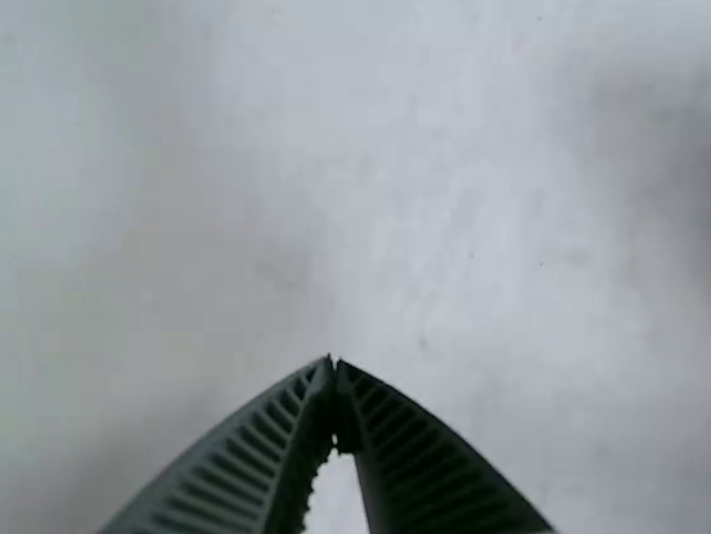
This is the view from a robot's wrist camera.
lens-to-surface at (39,462) distance ... 167 millimetres
range to the surface at (491,414) ... 158 millimetres
the surface at (98,187) camera distance ... 170 millimetres
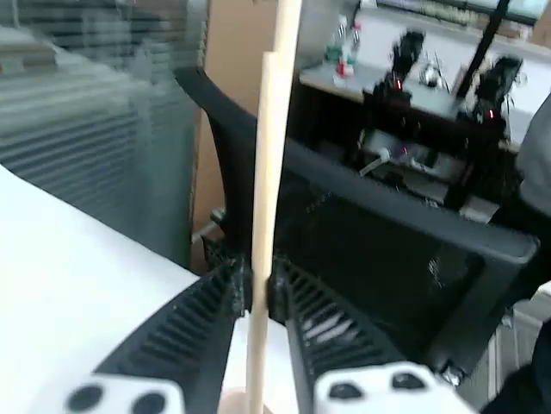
lens-to-surface at (213,97) distance ... 563 millimetres
range to the surface at (430,32) ... 2075 millimetres
the surface at (380,27) camera distance ... 2154 millimetres
